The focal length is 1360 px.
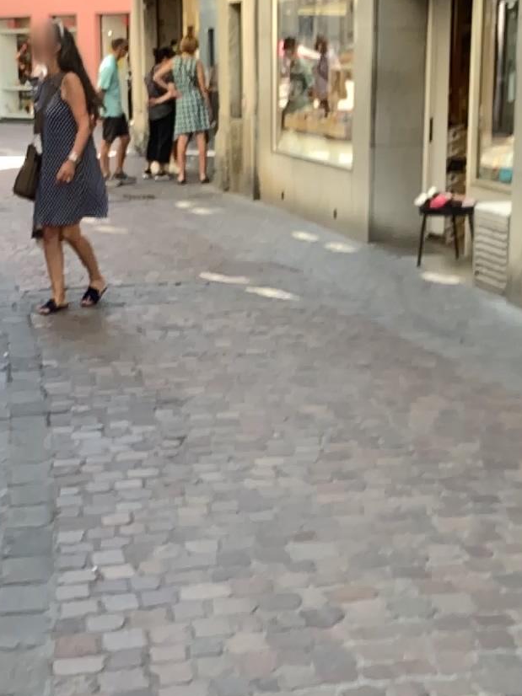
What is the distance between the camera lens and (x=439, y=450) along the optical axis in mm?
4886

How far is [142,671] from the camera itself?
3.10m

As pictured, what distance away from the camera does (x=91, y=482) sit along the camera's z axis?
453cm

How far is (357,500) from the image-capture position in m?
4.32

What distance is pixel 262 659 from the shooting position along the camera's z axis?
3160 mm

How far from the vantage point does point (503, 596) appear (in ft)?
11.6

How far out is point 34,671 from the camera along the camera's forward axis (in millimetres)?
3118
